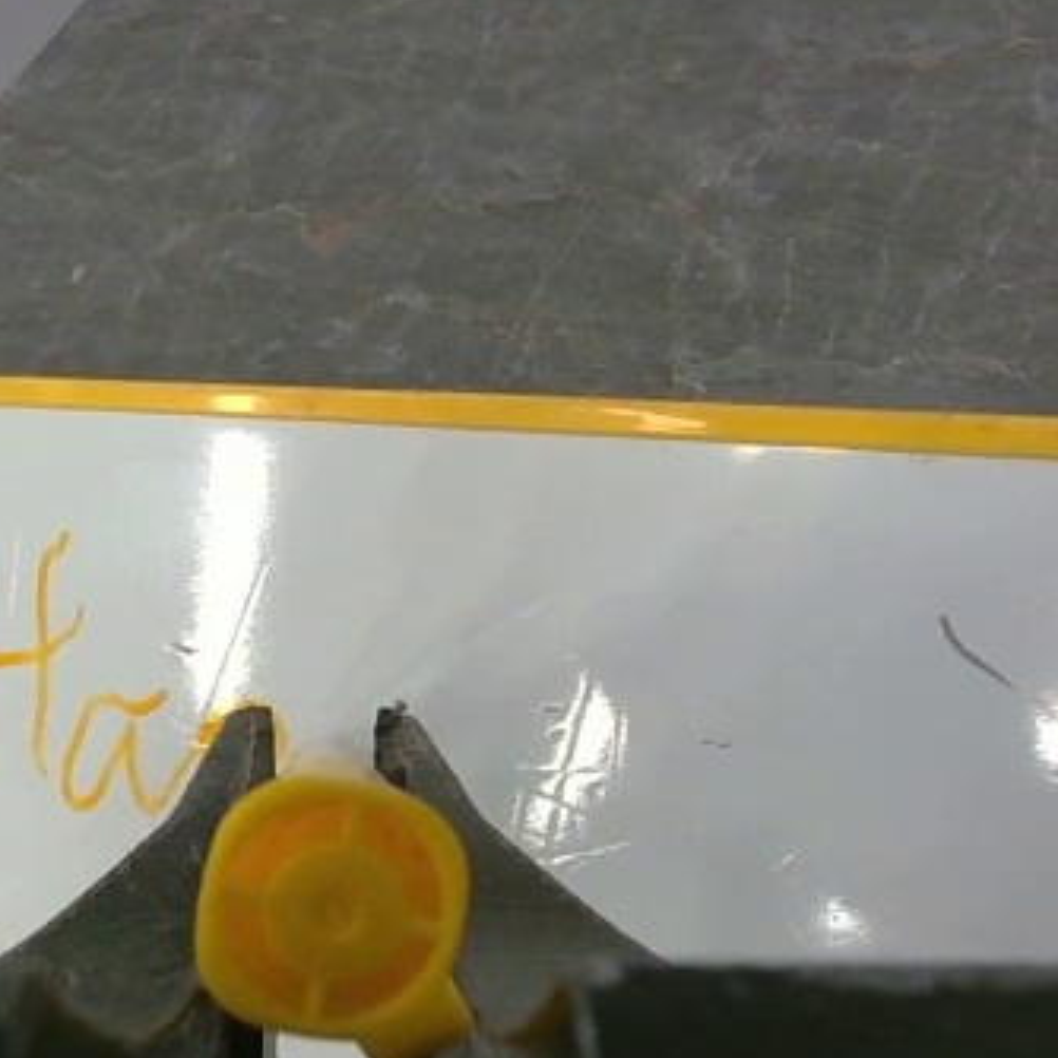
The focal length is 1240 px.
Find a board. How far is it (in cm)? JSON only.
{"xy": [818, 685], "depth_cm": 18.3}
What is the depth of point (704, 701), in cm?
19.1
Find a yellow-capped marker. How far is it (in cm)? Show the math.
Position in the image: (334, 894)
Endpoints: (197, 918), (464, 918)
Size in the image = 464 - 197 = 267 px
Physical size: about 1.7 cm
Distance = focal length * physical size / size in the image = 1240 * 1.7 / 267 = 7.9 cm
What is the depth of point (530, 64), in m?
0.499
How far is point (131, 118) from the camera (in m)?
0.595
